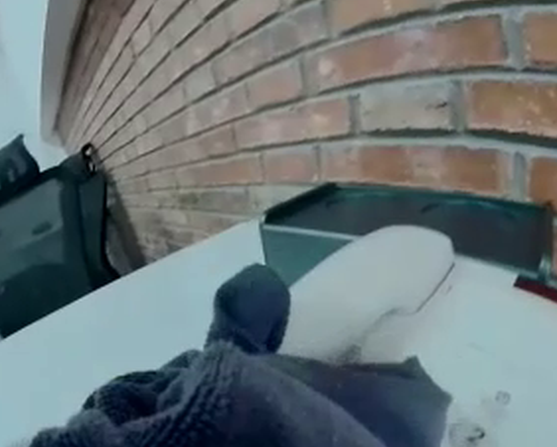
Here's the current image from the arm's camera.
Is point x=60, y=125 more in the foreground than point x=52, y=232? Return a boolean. false
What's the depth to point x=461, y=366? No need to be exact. 12cm
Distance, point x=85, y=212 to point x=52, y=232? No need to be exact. 50cm
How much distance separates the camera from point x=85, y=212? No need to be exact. 123cm
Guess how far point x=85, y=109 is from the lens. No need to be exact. 121cm
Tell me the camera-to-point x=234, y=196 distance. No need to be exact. 63cm
